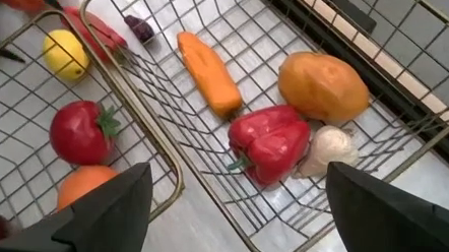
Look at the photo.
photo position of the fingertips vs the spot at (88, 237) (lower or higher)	higher
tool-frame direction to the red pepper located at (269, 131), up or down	down
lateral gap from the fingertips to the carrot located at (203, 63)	0.02 m to the left
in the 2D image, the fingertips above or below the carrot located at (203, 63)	below
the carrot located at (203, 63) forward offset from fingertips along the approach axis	0.27 m
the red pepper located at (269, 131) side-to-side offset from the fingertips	0.04 m to the right
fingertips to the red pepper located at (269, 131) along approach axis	0.19 m
